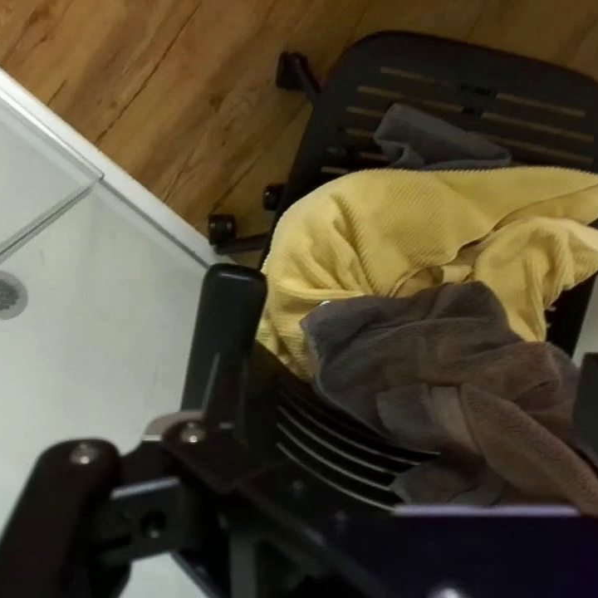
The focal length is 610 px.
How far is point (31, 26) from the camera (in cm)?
118.1
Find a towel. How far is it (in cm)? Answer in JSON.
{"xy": [459, 374], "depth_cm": 64.3}
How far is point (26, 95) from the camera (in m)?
1.177
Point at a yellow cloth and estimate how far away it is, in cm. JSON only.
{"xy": [384, 224], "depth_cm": 75.1}
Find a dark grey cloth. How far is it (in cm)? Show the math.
Location: (434, 141)
Endpoints: (378, 127), (483, 169)
Apparent span = sqrt((483 - 378)^2 + (169 - 127)^2) = 113 px
Actual span ≈ 14.4 cm
Distance from the camera = focal length * actual span / apparent span = 610 * 14.4 / 113 = 77.7 cm
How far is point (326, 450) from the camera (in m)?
0.685
